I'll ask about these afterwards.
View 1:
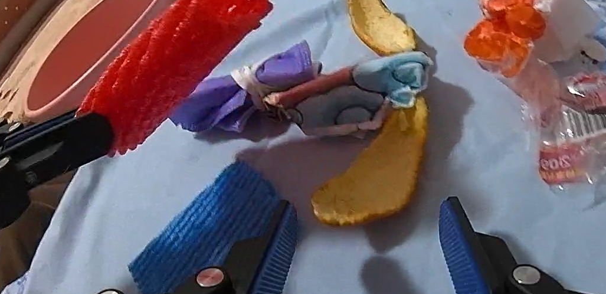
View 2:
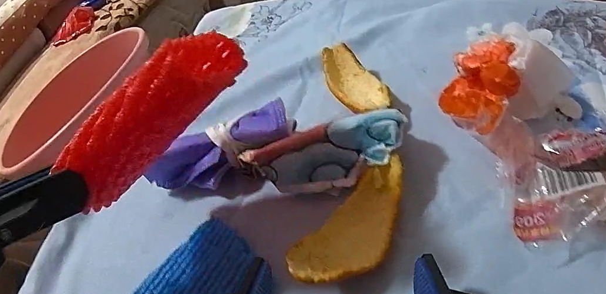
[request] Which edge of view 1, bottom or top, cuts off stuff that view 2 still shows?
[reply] Top.
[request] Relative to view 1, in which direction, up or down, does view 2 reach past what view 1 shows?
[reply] Up.
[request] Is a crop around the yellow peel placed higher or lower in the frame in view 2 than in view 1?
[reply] Lower.
